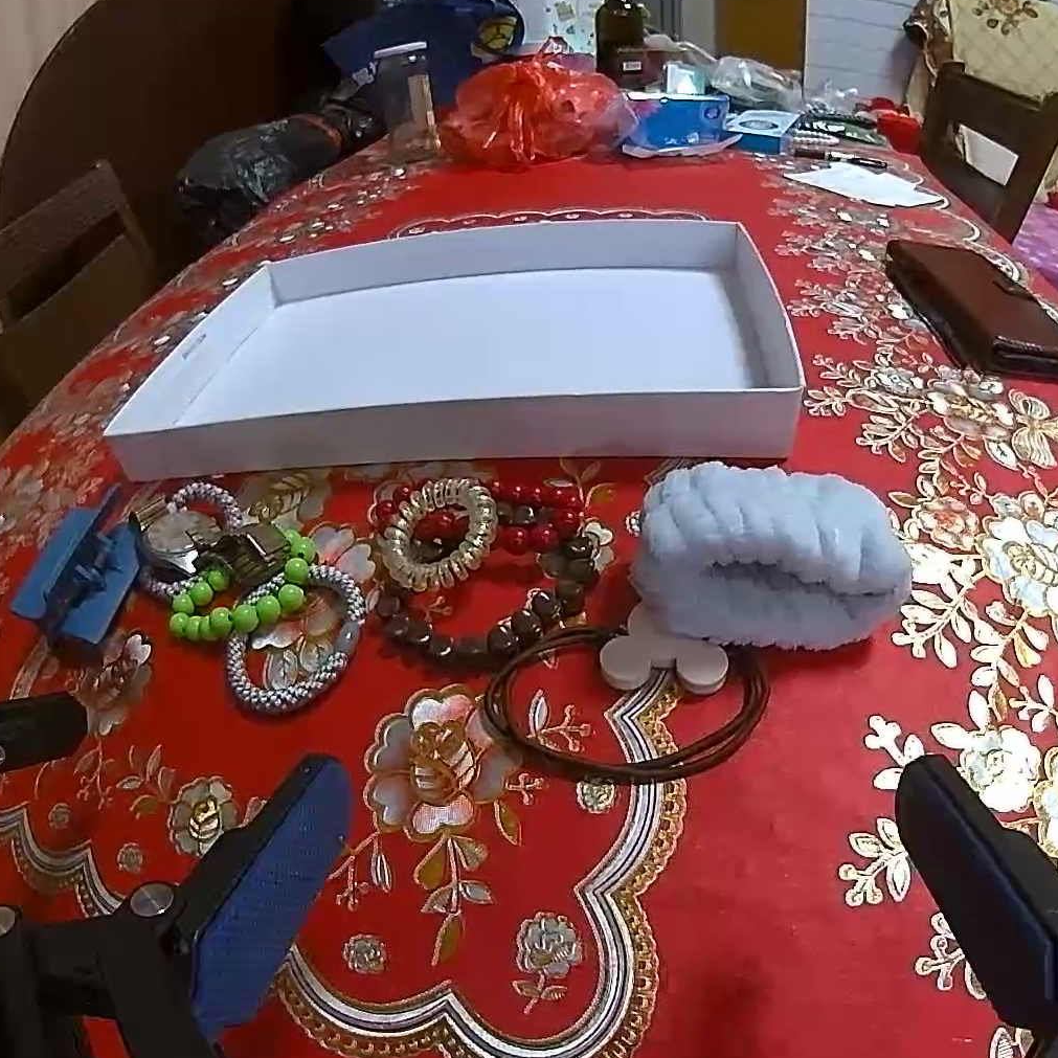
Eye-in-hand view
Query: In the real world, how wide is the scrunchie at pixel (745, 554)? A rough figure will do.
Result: ~5 cm
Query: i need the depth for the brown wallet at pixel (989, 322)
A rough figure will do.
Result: ~30 cm
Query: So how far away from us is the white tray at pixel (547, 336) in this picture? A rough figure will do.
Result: ~33 cm
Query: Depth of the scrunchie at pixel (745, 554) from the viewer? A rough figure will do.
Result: ~17 cm
